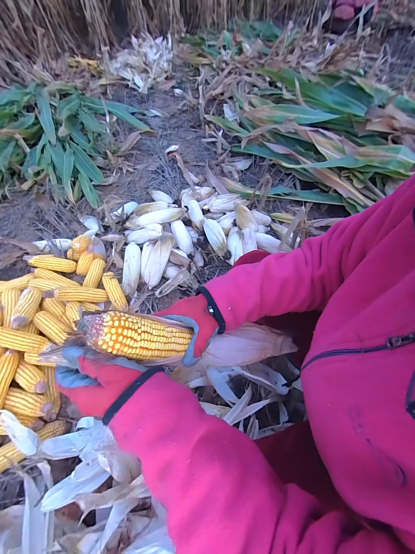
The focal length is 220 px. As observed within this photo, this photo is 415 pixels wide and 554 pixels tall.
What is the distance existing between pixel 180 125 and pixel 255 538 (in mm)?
2447

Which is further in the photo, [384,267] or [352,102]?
[352,102]

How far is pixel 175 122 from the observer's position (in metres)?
2.063

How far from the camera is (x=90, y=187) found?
1286mm

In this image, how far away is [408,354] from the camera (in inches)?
6.73

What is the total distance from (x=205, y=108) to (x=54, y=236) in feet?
5.317

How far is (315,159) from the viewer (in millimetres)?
1163

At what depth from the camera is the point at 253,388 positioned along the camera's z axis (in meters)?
0.654

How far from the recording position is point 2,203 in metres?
1.345

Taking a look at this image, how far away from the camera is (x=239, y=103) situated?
159.5 centimetres

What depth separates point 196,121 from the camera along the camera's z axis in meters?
1.991

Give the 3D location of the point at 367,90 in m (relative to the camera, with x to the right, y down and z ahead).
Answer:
(0.975, -1.139, 1.327)

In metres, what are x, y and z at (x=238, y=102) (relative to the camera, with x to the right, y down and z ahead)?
(0.229, -1.294, 1.609)

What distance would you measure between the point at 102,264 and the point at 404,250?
102.2 centimetres

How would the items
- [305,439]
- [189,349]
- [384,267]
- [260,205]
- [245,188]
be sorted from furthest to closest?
[245,188]
[260,205]
[305,439]
[189,349]
[384,267]

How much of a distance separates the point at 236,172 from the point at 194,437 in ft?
4.373

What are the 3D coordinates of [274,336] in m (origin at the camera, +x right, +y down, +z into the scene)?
(0.130, 0.115, 0.423)

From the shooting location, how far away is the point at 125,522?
1.370ft

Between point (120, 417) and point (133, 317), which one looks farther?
point (133, 317)

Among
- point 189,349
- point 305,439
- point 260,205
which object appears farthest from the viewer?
point 260,205

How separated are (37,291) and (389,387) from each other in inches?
39.39

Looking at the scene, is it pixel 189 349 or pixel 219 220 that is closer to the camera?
pixel 189 349

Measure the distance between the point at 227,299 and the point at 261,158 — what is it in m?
1.317
